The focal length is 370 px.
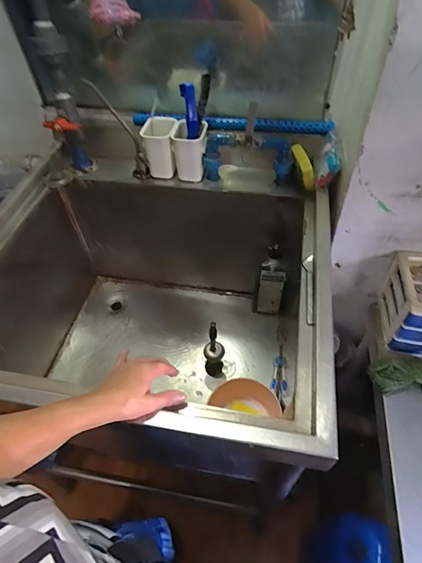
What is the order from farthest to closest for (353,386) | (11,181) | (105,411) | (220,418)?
1. (353,386)
2. (11,181)
3. (220,418)
4. (105,411)

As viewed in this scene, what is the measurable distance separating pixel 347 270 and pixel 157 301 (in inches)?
23.20

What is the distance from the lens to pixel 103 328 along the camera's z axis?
1147 mm

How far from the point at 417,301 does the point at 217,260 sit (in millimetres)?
571

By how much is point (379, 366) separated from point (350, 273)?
0.787 ft

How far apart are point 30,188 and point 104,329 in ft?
1.505

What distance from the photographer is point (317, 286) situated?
2.157 ft

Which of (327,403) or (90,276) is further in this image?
(90,276)

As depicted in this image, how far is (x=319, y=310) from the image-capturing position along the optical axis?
62.4 centimetres

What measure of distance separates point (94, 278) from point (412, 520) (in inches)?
42.28

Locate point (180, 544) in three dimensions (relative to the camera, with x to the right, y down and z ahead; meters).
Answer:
(-0.099, 0.848, 1.195)

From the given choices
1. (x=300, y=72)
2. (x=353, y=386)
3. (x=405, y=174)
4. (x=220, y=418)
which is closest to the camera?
(x=220, y=418)

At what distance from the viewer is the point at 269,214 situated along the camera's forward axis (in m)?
0.967

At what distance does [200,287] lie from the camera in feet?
3.995

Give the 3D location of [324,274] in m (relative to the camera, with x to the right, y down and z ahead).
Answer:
(0.202, -0.012, 0.658)

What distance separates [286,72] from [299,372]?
0.661m

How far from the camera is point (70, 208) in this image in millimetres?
1059

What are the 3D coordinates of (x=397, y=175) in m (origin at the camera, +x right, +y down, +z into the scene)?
(0.348, -0.197, 0.692)

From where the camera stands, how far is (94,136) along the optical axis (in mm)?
926

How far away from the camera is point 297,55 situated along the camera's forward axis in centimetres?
81.3

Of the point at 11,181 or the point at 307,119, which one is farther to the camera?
the point at 11,181

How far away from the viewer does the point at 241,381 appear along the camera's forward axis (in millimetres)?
793

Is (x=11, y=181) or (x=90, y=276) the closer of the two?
(x=11, y=181)
